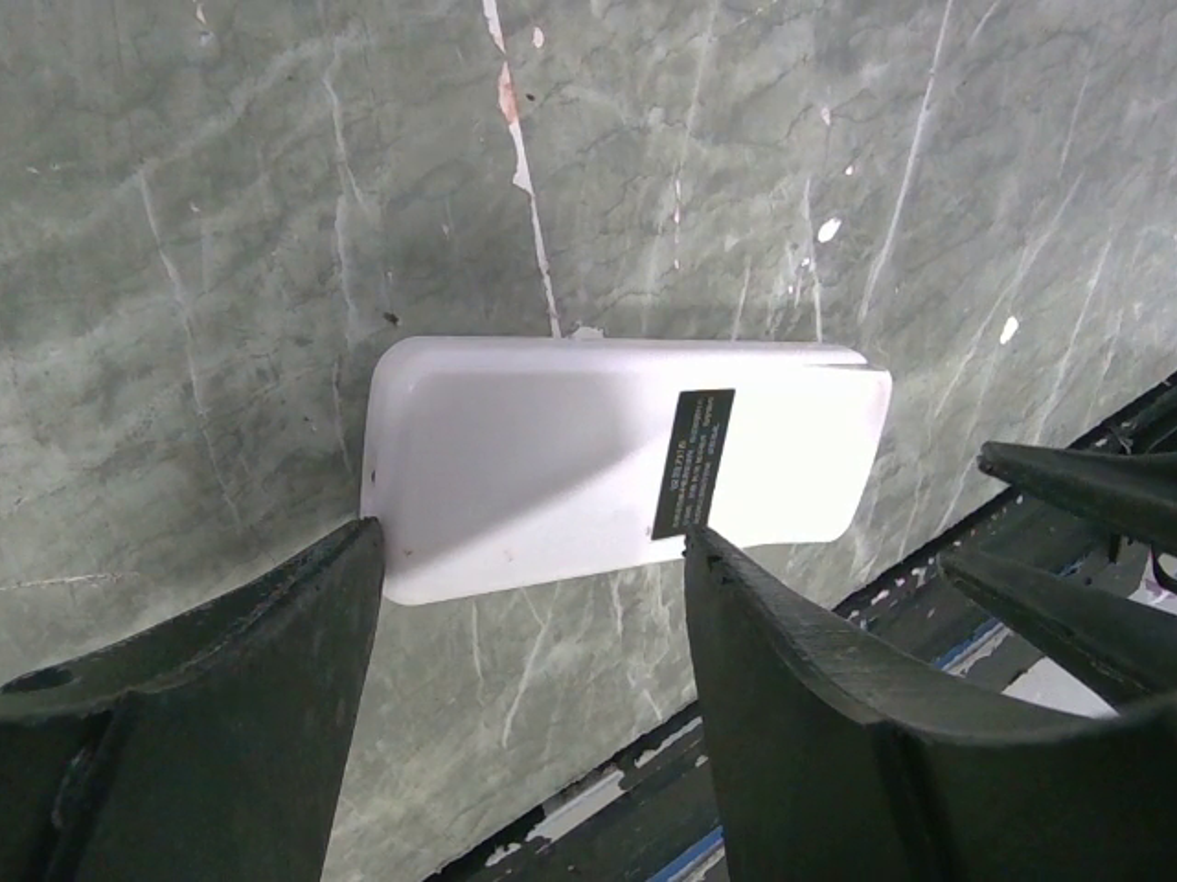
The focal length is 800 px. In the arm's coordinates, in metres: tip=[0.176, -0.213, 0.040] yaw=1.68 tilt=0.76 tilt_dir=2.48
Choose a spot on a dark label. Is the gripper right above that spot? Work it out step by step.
Dark label: at (705, 405)
Where the gripper would land: (497, 511)
Error right in the picture: about 0.052 m
Error up in the picture: about 0.014 m
Picture right, in the arm's axes = (cos(yaw), sin(yaw)) = (cos(1.68), sin(1.68)) = (-0.109, 0.994)
Picture up, in the arm's axes = (-sin(yaw), cos(yaw)) = (-0.994, -0.109)
Move = error right * picture right + error up * picture up = 0.052 * (-0.109, 0.994) + 0.014 * (-0.994, -0.109) = (-0.020, 0.050) m
Target = tip + move = (0.176, -0.213) + (-0.020, 0.050) = (0.156, -0.163) m
Distance to move = sqrt((-0.020)^2 + 0.050^2) = 0.054 m
Lined up (within 0.02 m)? 0.054 >= 0.02, so no
